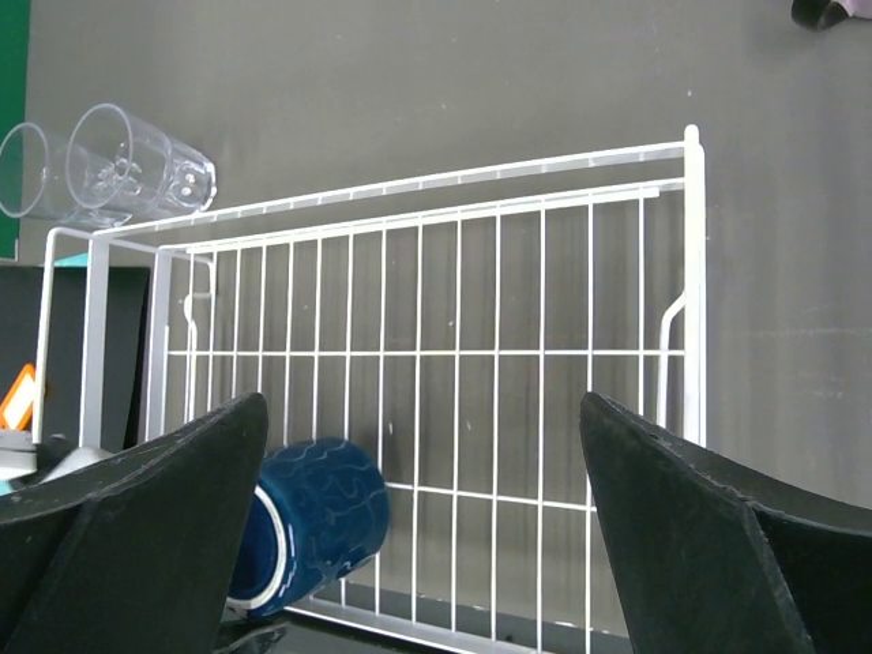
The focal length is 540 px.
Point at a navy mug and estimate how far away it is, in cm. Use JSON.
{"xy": [308, 526], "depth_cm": 27.4}
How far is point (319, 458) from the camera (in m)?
0.325
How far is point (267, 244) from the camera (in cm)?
45.1
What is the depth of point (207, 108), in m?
0.494
